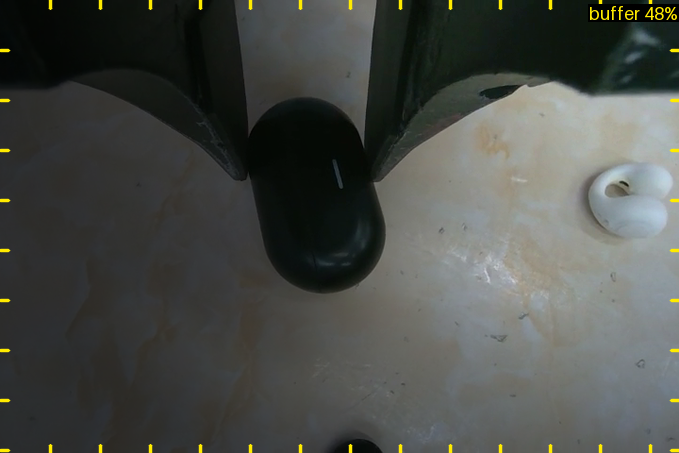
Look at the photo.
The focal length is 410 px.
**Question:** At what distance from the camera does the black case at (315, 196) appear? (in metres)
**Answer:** 0.125

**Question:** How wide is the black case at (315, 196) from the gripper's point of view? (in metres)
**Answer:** 0.038

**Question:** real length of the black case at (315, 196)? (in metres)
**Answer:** 0.064

